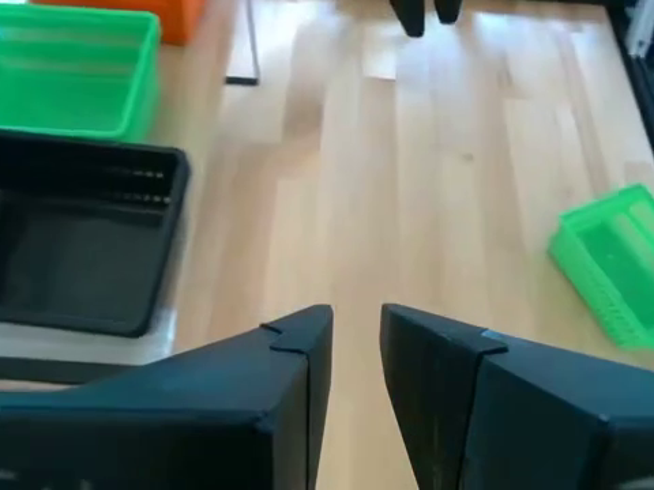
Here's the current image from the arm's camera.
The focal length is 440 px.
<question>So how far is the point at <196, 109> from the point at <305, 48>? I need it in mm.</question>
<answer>~314 mm</answer>
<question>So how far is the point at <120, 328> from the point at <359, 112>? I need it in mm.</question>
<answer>~435 mm</answer>
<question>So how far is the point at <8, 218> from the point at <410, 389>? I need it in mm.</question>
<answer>~331 mm</answer>
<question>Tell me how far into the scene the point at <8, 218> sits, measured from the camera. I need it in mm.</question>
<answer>~304 mm</answer>
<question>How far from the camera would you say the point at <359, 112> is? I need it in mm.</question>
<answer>~575 mm</answer>
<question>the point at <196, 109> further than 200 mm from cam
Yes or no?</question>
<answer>yes</answer>
